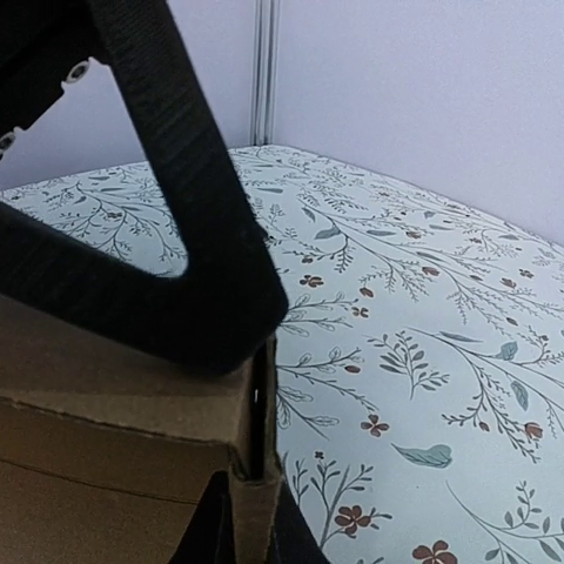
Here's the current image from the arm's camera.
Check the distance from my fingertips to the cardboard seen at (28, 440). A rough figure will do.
9 cm
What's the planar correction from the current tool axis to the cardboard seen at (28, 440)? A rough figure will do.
8 cm left, 2 cm down
